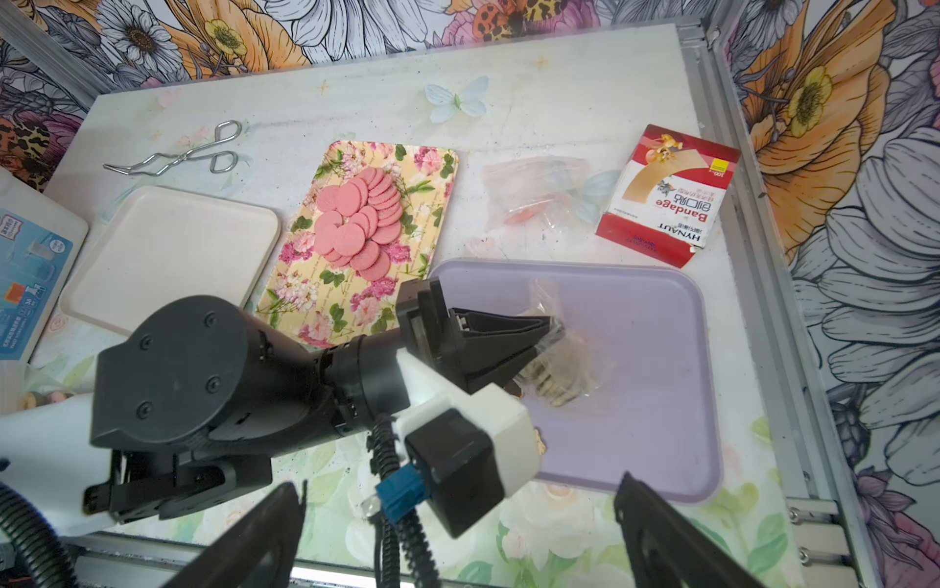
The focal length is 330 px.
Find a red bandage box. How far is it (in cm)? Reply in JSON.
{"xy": [677, 174], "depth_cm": 37.2}
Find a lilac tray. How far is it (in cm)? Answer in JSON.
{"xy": [644, 427], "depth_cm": 32.7}
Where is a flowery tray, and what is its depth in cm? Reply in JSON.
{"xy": [321, 305], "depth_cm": 42.1}
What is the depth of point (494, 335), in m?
0.202
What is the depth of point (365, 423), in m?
0.204
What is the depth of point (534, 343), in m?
0.212
